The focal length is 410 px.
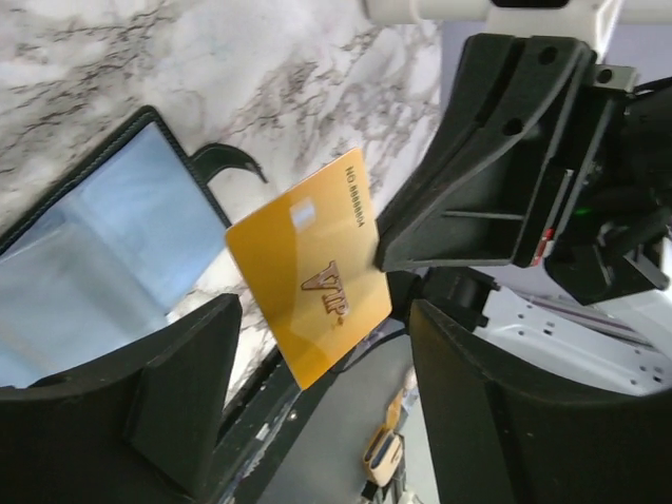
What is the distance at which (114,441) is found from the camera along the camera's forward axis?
6.8 centimetres

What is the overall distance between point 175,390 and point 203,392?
0.064 feet

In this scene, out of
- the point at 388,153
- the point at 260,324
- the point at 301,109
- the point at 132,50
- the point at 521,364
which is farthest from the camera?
the point at 388,153

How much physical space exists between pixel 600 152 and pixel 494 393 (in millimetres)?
221

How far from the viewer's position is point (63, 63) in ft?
0.589

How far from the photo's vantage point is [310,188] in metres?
0.128

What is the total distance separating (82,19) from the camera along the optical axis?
0.597ft

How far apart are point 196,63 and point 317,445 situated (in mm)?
465

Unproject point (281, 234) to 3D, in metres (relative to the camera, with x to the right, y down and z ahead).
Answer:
(-0.017, -0.005, 0.126)

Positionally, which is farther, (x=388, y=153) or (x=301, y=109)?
(x=388, y=153)

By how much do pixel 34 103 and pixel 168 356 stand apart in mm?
151

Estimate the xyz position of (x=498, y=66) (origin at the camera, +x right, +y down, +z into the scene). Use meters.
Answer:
(0.072, -0.082, 0.182)

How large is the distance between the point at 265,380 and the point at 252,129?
230mm

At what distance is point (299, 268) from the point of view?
0.450ft

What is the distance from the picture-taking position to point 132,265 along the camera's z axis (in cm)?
22.5

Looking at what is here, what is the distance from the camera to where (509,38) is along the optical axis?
0.596 ft

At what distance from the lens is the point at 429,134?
1.990 ft

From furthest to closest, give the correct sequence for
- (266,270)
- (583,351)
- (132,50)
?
1. (583,351)
2. (132,50)
3. (266,270)

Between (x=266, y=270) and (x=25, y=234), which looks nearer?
(x=266, y=270)

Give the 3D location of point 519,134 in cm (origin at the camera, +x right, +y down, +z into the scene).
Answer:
(7.5, -4.8, 16.8)

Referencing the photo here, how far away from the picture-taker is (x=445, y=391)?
9.7cm

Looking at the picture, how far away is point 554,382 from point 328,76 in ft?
1.085

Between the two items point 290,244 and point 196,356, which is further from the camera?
point 290,244
